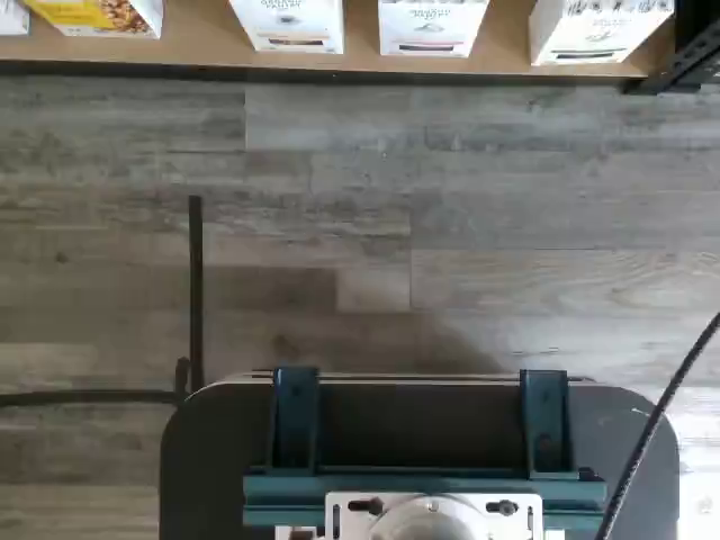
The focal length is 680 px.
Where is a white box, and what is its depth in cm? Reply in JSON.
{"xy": [570, 30], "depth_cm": 78.3}
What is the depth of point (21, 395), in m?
1.011
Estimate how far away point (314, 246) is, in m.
0.998
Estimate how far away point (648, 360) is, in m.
0.986
